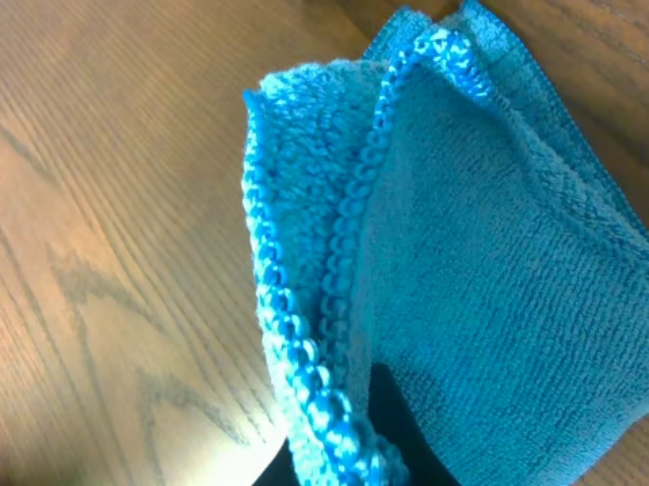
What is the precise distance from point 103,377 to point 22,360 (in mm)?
83

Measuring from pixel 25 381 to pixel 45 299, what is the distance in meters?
0.057

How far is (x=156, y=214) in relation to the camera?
0.259m

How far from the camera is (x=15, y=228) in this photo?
32.4 centimetres

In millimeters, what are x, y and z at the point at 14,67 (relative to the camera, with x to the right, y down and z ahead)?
(-237, -135, 345)

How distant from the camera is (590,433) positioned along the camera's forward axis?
0.140 m

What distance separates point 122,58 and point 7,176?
136 millimetres

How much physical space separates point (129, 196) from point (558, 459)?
0.255 metres

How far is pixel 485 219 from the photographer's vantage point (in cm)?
15.3

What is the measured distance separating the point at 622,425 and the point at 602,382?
0.016 meters

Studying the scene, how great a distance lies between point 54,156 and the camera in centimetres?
31.0

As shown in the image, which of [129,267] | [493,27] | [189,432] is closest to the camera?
[493,27]

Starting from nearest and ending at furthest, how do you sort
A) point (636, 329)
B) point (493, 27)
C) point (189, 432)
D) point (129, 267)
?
point (636, 329), point (493, 27), point (189, 432), point (129, 267)

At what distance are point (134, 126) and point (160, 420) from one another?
6.83 inches

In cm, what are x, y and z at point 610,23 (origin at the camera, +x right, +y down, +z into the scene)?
(10.7, -8.2, 15.7)

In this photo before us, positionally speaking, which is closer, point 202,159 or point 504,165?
point 504,165

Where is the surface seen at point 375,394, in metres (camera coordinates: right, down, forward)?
(0.009, 0.027, 0.078)

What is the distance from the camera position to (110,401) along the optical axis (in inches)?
10.36

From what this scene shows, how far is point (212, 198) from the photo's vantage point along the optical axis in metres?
0.240

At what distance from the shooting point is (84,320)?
0.281 metres

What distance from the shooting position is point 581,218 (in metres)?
0.147
